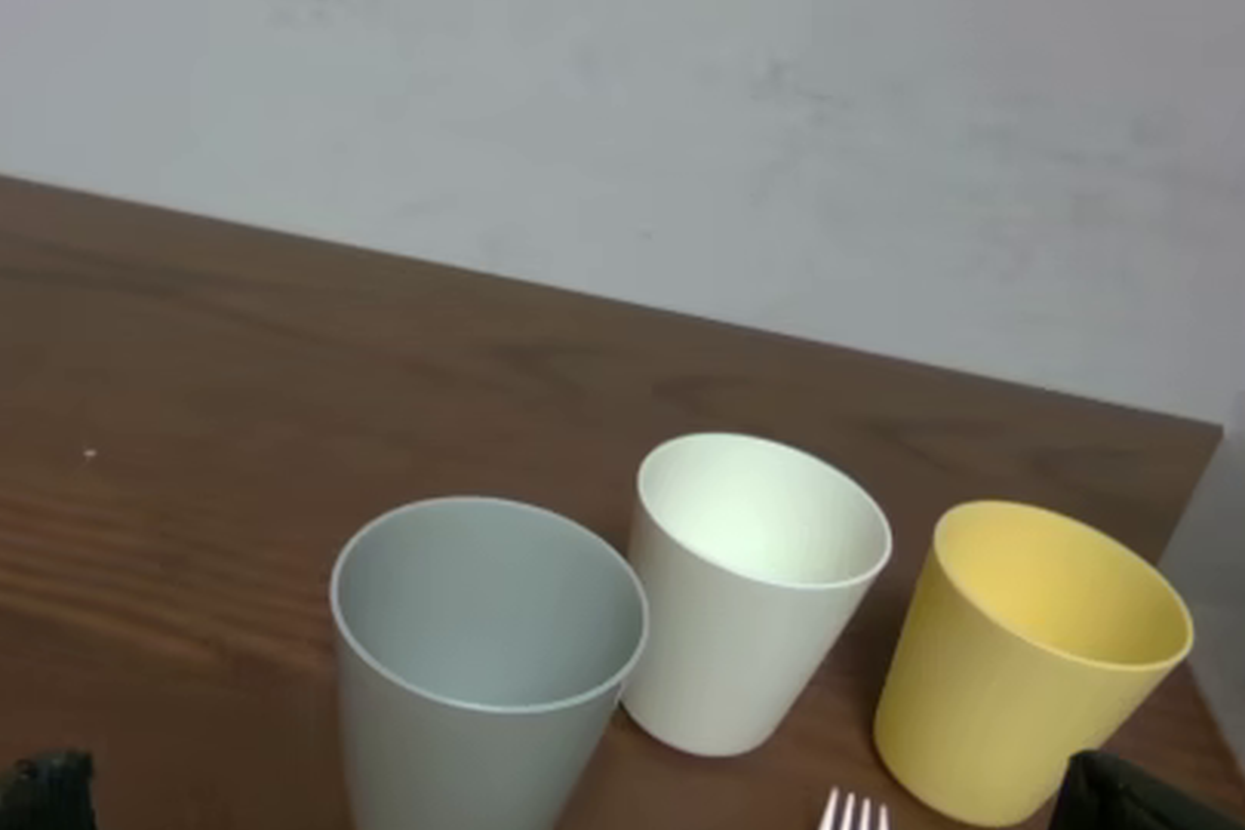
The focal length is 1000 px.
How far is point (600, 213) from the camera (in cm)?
58.5
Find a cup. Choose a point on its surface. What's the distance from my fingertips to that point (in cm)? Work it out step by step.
Where the fingertips would meet: pixel (550, 807), depth ≈ 9.5 cm
Cup: pixel (487, 600), depth ≈ 28.7 cm
Ahead = object depth - fingertip depth = 28.7 - 9.5 = 19.2 cm
Right of the fingertips ≈ -2.0 cm
Down from the fingertips ≈ 0.9 cm
Distance = √(ahead² + right² + down²) = √(19.2² + (-2.0)² + 0.9²) = 19.3 cm
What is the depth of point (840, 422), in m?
0.537
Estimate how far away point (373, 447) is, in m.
0.434
